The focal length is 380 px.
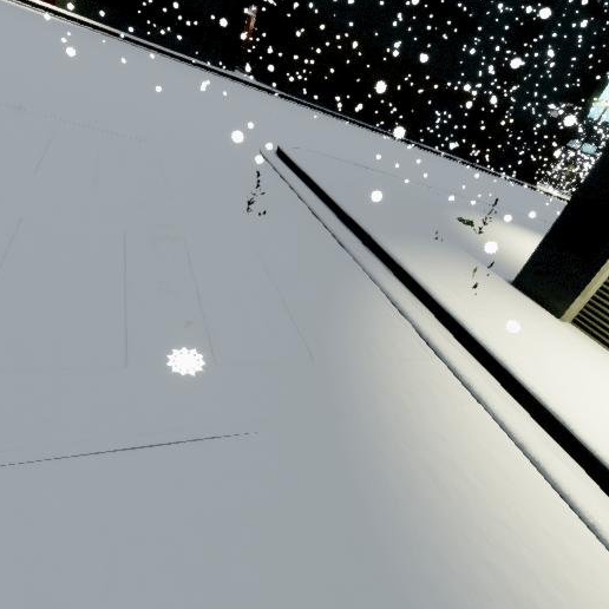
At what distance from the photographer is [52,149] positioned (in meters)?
4.88

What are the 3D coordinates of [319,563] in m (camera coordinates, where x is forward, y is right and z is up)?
(1.94, 0.08, -1.26)

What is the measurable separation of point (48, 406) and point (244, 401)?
108 cm

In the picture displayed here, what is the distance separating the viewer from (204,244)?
13.6 ft

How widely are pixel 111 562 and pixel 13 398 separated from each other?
102 cm

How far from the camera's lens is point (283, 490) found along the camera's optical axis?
2172mm

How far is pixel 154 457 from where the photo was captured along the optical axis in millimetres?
2086

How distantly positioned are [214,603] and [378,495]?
107 cm

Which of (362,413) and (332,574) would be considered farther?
(362,413)

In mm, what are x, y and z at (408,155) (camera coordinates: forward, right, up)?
(21470, 6152, 8811)

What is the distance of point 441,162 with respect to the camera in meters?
25.7

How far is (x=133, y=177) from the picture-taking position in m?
5.01

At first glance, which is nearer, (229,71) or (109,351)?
(109,351)

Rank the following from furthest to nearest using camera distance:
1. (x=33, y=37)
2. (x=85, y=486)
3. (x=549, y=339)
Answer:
(x=33, y=37) → (x=549, y=339) → (x=85, y=486)

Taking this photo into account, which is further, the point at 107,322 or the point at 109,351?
the point at 107,322

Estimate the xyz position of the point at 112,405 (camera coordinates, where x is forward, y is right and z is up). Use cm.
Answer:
(224, -109, -57)

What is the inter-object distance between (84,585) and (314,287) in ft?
10.1

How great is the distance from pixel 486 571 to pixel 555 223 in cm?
502

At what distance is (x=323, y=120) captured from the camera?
20804 mm

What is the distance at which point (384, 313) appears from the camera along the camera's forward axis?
14.0ft

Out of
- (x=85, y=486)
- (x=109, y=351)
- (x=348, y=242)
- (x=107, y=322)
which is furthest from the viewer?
(x=348, y=242)

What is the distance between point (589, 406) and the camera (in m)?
3.56

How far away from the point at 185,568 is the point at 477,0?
3660 cm
